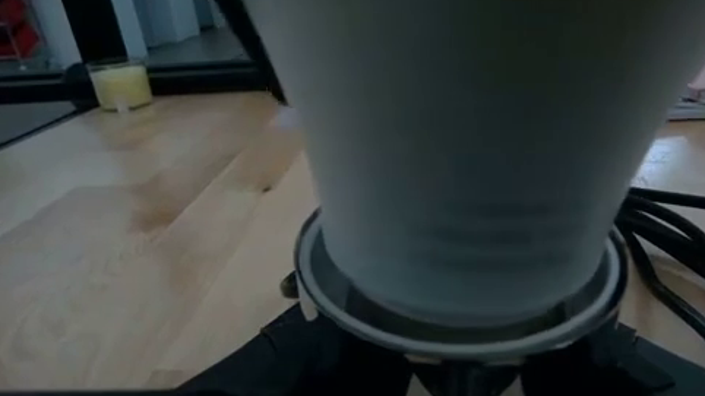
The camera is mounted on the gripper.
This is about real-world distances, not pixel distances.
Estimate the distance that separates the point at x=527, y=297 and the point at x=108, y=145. 406 millimeters
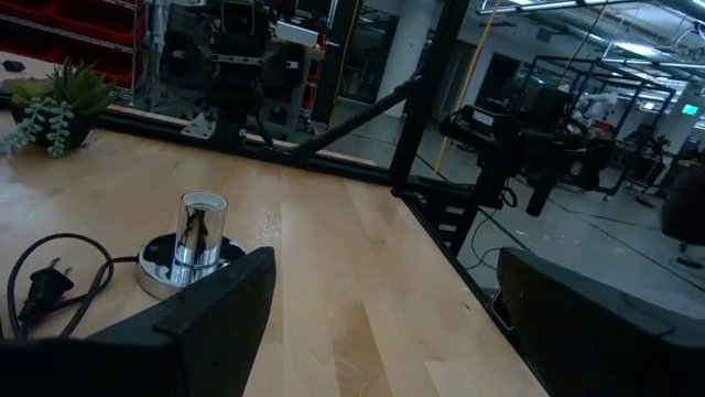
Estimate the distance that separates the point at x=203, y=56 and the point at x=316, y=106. 3523 millimeters
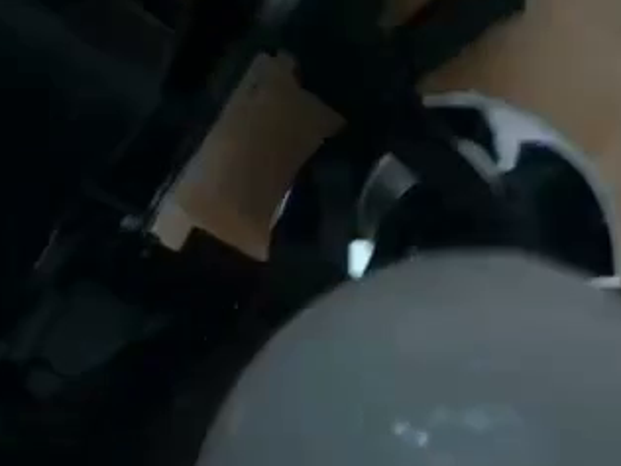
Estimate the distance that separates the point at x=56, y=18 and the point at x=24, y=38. 4 millimeters
